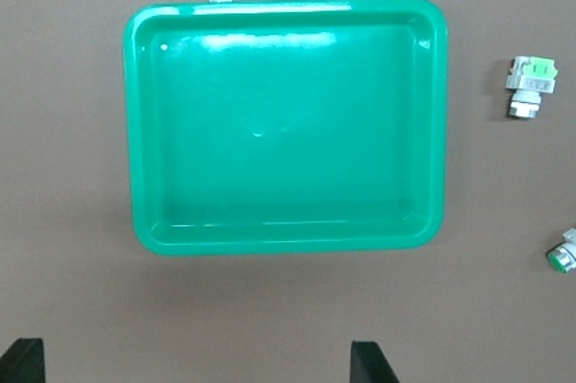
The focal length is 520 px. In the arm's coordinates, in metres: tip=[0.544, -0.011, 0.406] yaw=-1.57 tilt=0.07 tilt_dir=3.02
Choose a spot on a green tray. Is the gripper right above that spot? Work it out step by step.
Green tray: at (285, 119)
Going straight down, the gripper lands at: (225, 153)
Error right in the image ≈ 0.067 m
Error up in the image ≈ 0.035 m
Image right, in the arm's axes = (cos(yaw), sin(yaw)) = (cos(-1.57), sin(-1.57)) = (0.001, -1.000)
Image up, in the arm's axes = (-sin(yaw), cos(yaw)) = (1.000, 0.001)
Move = error right × image right + error up × image up = 0.067 × (0.001, -1.000) + 0.035 × (1.000, 0.001) = (0.035, -0.067) m
Goal = tip + move = (0.544, -0.011) + (0.035, -0.067) = (0.579, -0.078) m
Distance to move = √(0.035² + (-0.067)²) = 0.076 m
Lined up (within 0.02 m)? 0.076 ≥ 0.02, so no
